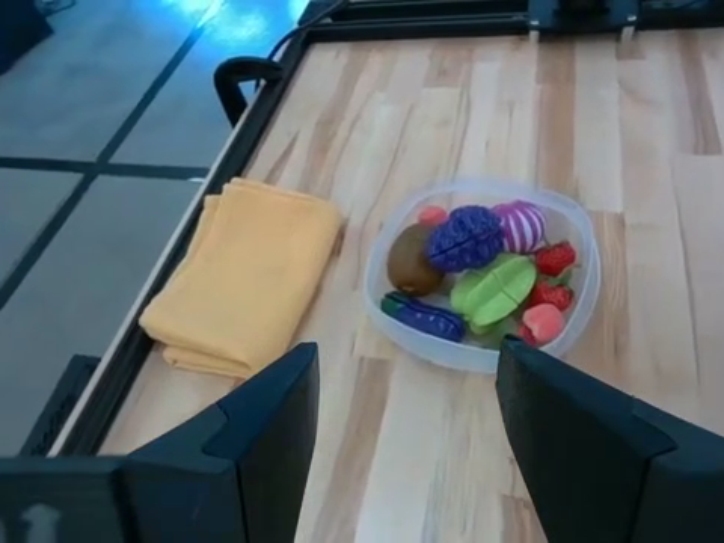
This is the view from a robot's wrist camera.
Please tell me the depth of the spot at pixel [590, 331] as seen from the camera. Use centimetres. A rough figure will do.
38 centimetres

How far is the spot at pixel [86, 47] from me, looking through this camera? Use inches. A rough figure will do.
111 inches

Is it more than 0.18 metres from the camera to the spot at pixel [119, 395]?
Yes

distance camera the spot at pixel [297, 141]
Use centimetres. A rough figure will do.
59 centimetres

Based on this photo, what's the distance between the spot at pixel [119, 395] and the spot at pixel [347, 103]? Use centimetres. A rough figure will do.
42 centimetres

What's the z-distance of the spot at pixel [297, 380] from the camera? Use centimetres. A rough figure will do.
8 centimetres

